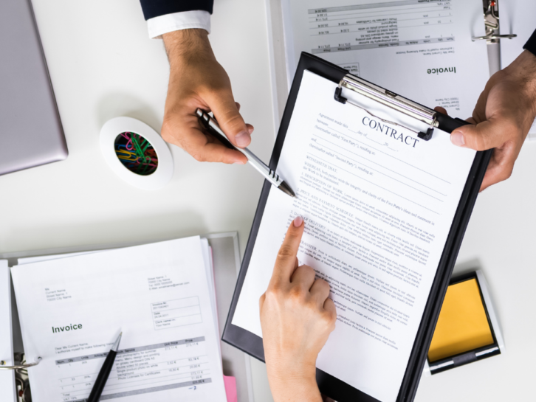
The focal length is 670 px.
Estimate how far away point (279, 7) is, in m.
0.86
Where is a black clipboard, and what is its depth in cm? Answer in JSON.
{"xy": [434, 294], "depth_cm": 69.4}
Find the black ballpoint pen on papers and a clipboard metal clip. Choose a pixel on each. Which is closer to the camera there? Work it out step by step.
Black ballpoint pen on papers: at (96, 395), depth ≈ 83.6 cm
Clipboard metal clip: at (387, 103), depth ≈ 67.6 cm
Compare the depths: 67.6 < 83.6
Answer: clipboard metal clip
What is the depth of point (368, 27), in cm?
84.6
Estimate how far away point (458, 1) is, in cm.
84.6
